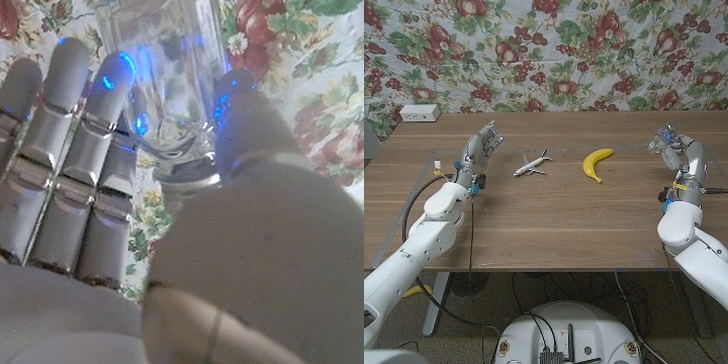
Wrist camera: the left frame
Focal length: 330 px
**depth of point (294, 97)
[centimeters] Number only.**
63.3

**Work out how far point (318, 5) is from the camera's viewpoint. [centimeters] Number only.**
56.9

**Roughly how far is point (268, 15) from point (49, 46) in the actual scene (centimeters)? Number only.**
35.3

